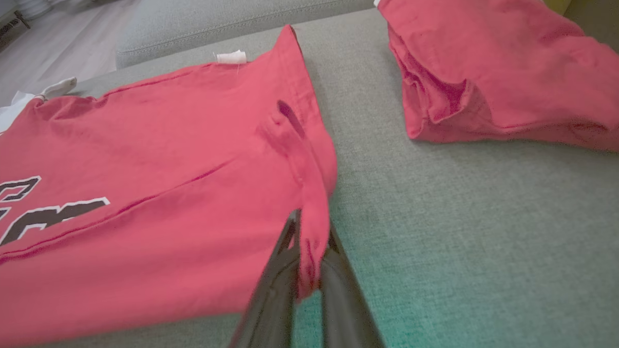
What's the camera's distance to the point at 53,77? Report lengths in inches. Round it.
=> 51 inches
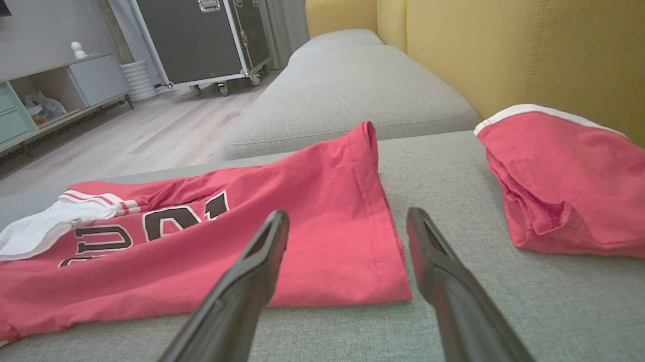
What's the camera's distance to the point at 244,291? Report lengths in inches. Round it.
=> 3 inches
